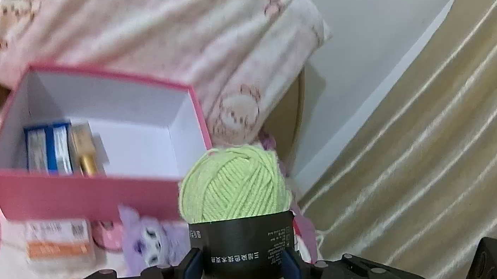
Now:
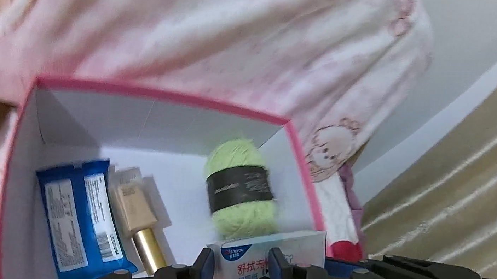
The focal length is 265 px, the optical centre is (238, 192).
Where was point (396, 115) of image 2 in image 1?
[326, 101]
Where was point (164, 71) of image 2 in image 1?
[105, 63]
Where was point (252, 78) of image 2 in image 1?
[163, 63]
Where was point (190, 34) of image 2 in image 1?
[119, 37]
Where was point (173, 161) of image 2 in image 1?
[114, 127]
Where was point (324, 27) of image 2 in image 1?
[209, 21]
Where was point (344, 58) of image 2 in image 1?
[228, 39]
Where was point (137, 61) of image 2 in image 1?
[88, 57]
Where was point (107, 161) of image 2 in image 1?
[69, 123]
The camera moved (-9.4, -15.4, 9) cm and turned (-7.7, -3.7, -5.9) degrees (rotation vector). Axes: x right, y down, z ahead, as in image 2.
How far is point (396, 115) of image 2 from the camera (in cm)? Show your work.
Same point in image 1: (326, 101)
Lens distortion: too large to triangulate
Estimated depth ~ 68.9 cm
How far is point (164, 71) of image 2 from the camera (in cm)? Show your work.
Same point in image 1: (105, 63)
Lens distortion: too large to triangulate
Estimated depth ~ 24.7 cm
